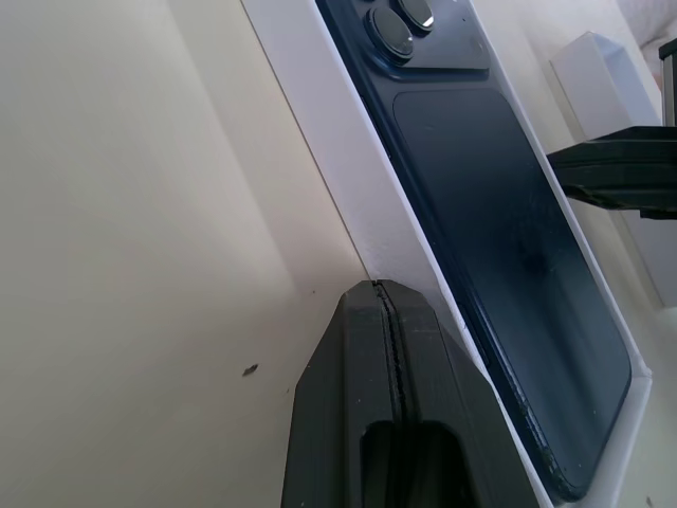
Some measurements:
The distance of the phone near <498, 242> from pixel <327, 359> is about 6.4 cm.
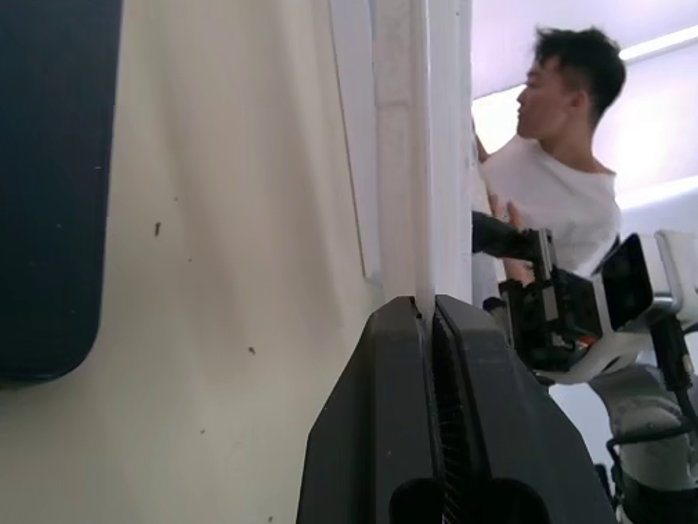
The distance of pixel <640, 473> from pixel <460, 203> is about 33.1 cm.
